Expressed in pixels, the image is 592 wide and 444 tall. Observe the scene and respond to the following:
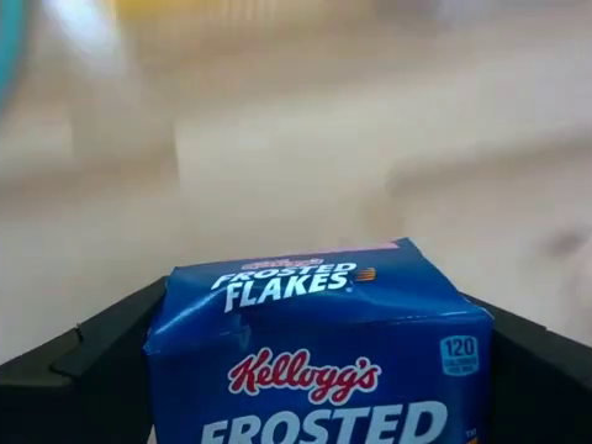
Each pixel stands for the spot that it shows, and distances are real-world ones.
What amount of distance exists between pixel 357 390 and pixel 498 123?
0.564 ft

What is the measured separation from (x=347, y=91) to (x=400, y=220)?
0.233ft

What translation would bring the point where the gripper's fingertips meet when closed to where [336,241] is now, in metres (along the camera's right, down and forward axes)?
(0.017, -0.011, 0.076)

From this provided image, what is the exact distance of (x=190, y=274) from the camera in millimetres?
89

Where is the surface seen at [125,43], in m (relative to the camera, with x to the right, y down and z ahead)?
(-0.095, -0.099, 0.215)

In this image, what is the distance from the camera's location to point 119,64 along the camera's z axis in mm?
212

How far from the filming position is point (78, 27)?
21.9cm

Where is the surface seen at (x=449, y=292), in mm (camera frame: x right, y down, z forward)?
(30, 14, 82)

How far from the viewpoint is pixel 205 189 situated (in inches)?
7.57

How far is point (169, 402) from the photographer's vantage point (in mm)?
73

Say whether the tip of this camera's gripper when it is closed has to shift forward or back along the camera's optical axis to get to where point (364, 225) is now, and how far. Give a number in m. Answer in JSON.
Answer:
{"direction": "forward", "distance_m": 0.078}

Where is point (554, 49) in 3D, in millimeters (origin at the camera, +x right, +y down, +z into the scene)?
(130, -87, 213)

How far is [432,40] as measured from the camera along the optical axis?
0.214 metres

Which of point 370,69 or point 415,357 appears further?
point 370,69

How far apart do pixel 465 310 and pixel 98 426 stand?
67 mm

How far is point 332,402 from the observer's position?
7.5 centimetres

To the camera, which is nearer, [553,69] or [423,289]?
[423,289]

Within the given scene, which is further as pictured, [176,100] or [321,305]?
[176,100]

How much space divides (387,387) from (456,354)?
1.4 centimetres

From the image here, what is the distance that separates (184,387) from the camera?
0.239ft

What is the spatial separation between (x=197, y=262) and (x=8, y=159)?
0.389ft

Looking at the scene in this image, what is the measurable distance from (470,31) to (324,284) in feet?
0.642

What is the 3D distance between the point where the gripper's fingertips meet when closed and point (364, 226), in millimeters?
85

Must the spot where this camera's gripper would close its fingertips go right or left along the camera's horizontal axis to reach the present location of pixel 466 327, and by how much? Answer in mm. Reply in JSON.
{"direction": "right", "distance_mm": 30}

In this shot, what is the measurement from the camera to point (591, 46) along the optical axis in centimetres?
21.3
